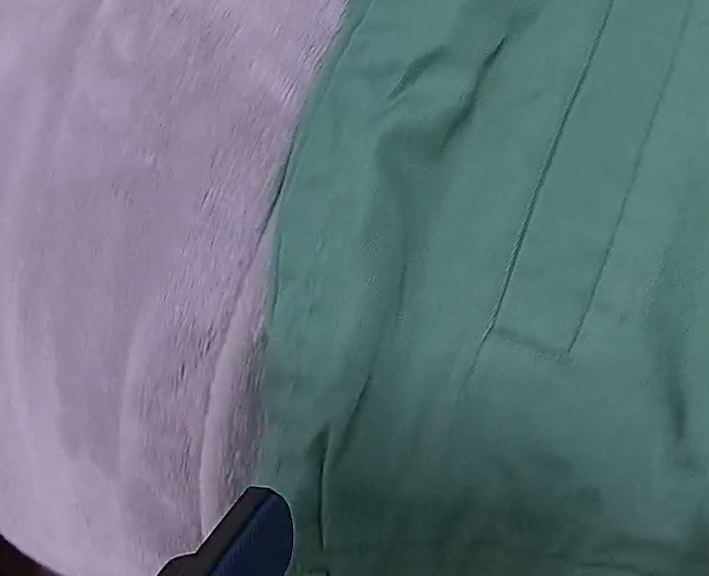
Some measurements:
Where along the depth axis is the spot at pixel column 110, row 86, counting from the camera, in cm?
18.2 centimeters

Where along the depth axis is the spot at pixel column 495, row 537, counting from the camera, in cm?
13.5 centimeters

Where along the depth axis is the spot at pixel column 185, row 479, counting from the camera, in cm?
15.9 centimeters

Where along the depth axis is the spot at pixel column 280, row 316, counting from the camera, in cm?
15.4 centimeters

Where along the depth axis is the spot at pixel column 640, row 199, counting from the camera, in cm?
13.6 centimeters

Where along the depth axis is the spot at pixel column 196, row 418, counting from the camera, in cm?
15.9 centimeters

